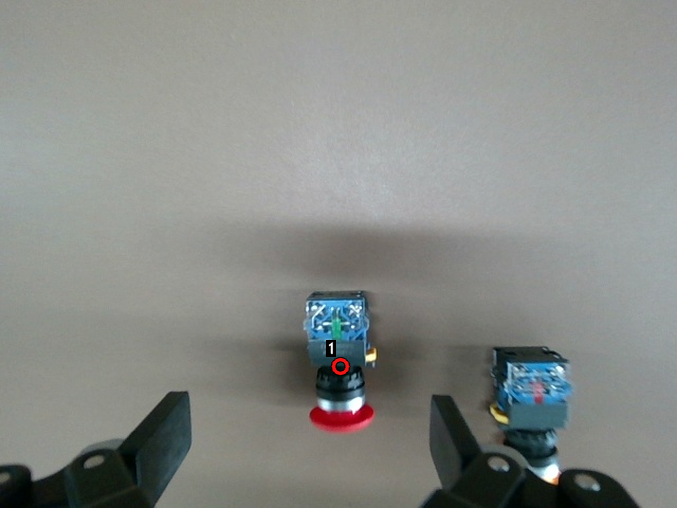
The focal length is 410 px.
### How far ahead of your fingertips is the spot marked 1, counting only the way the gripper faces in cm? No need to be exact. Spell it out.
Seven centimetres.

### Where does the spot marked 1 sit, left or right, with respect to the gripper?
Right.

